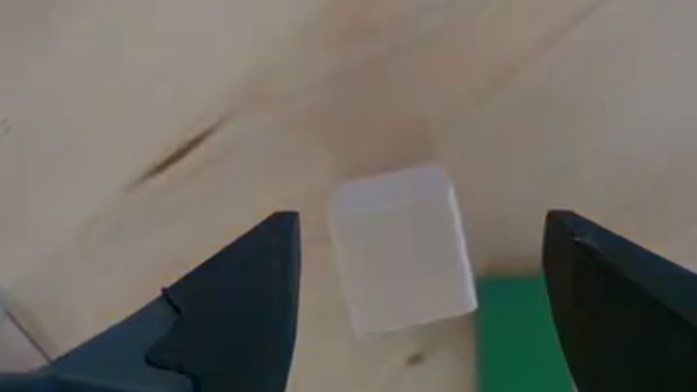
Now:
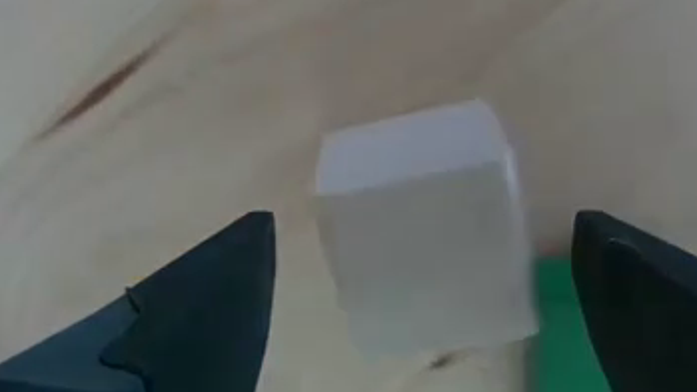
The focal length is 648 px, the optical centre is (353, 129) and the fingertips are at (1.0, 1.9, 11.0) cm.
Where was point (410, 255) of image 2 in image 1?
[387, 259]
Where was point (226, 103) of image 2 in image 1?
[265, 162]
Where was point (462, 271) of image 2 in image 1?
[422, 271]
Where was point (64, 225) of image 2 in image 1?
[145, 250]
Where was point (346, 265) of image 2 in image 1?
[345, 265]
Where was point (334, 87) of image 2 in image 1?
[337, 152]
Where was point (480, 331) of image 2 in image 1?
[435, 306]
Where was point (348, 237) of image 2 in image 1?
[347, 245]
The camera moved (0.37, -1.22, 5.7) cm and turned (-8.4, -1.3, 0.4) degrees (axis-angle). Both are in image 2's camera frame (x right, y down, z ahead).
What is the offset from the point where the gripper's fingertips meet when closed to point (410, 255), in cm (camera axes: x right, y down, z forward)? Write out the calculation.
In image 1: (387, 259)
Lens distortion: small
Without the rotation = (387, 259) rotated by (8.4, 1.3, -0.4) degrees = (402, 162)
Disparity in y = 162 - 255 = -93 px
Pixels from centre = 162 - 129 = 33 px
Depth = (focal length · move down - pixels from centre · move ahead) / disparity = (648 · (-1.22) - 33 · 5.7) / (-93) = (-790.56 - 188.1) / (-93) = -978.66 / (-93) = 10.5 cm
Right of the camera = (x - centre x) · depth / focal length = (410 - 353) · 10.5 / 648 = 0.9 cm
Down from the camera = (y - centre y) · depth / focal length = (255 - 129) · 10.5 / 648 = 2.0 cm
From the fingertips = (right, down, depth) - fingertips = (0.9, 2.0, 10.5) - (1.0, 1.9, 11.0) = (-0.1, 0.1, -0.5) cm
Between the fingers? yes
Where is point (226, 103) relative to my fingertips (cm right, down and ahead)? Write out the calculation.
In image 1: (265, 162)
Lens distortion: small
Without the rotation = (265, 162) rotated by (8.4, 1.3, -0.4) degrees = (280, 67)
Disparity in x = 280 - 226 = 54 px
Pixels from centre = 280 - 353 = -73 px
Depth = (focal length · move right - pixels from centre · move ahead) / disparity = (648 · 0.37 - (-73) · 5.7) / 54 = (239.76 - (-416.1)) / 54 = 655.86 / 54 = 12.1 cm
Right of the camera = (x - centre x) · depth / focal length = (226 - 353) · 12.1 / 648 = -2.4 cm
Down from the camera = (y - centre y) · depth / focal length = (103 - 129) · 12.1 / 648 = -0.5 cm
From the fingertips = (right, down, depth) - fingertips = (-2.4, -0.5, 12.1) - (1.0, 1.9, 11.0) = (-3.4, -2.4, 1.1) cm
Between the fingers? no
